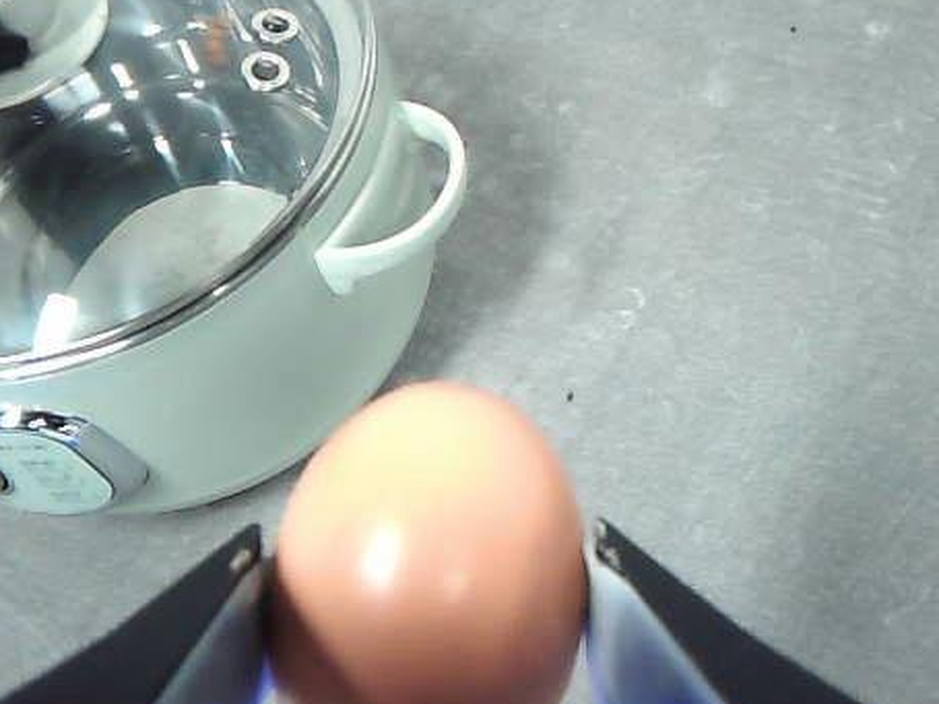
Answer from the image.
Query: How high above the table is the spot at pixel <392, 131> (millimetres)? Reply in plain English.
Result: It's 116 mm up.
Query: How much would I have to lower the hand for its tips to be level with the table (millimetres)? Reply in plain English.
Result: I'd estimate 233 mm.
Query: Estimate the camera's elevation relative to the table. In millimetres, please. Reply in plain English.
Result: It's 361 mm up.
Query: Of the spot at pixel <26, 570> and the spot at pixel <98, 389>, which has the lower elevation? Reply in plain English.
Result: It's the spot at pixel <26, 570>.
